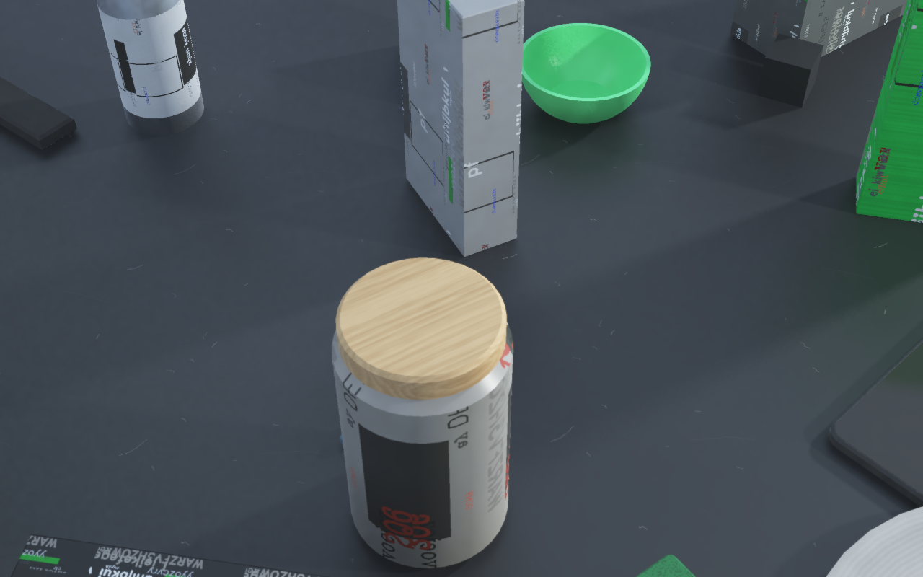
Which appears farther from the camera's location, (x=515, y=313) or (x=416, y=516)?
(x=515, y=313)

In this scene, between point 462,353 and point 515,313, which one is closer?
point 462,353

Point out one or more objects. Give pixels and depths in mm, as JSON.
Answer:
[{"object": "box", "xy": [464, 114], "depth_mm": 692}, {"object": "jar", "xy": [425, 409], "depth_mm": 524}]

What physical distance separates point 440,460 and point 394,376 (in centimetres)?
5.5

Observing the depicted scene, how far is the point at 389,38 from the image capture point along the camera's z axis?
940 mm

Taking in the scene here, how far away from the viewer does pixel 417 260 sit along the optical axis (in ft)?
1.842

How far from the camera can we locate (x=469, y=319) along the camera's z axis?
0.535 metres

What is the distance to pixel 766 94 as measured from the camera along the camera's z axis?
88.3 cm

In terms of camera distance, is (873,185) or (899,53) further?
(873,185)

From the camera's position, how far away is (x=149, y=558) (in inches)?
20.98

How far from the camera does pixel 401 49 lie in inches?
29.46

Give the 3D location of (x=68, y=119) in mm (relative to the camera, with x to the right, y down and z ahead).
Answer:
(-272, -117, 854)

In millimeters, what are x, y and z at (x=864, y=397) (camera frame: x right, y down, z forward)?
(222, 60, 681)

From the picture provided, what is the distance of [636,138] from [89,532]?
44.5 centimetres

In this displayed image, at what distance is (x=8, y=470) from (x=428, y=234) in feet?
0.942

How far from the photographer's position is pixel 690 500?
2.113ft

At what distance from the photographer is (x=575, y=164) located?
834mm

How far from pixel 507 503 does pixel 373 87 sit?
1.247 ft
